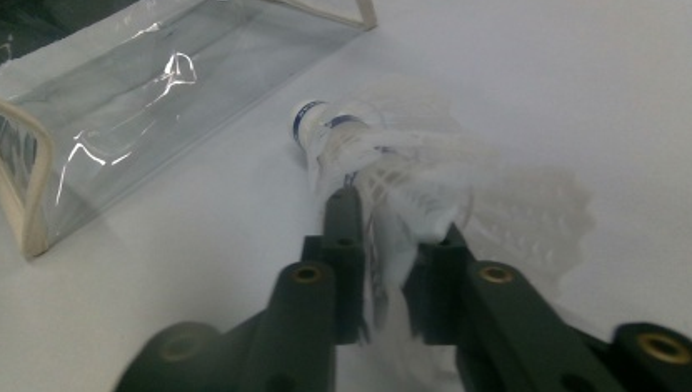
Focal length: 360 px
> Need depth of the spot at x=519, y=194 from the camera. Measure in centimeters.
13.4 centimeters.
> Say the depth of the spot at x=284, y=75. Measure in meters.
0.238 meters.
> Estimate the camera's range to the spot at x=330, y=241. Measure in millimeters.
77 millimeters.
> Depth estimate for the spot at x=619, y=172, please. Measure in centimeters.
14.3 centimeters.
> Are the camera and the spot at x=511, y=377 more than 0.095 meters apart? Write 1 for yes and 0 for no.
0
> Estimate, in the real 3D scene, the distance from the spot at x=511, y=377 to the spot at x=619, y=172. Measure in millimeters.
130 millimeters.
